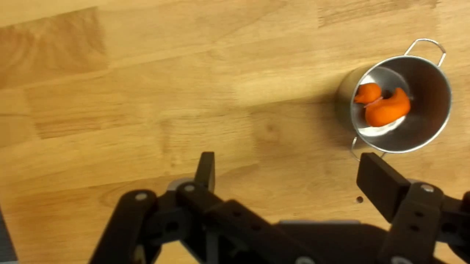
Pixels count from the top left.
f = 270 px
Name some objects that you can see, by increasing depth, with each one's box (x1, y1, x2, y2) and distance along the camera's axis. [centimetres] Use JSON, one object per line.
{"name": "silver metal pot", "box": [335, 38, 451, 160], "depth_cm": 28.7}
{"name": "orange rubber duck", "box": [354, 83, 411, 127], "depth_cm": 31.2}

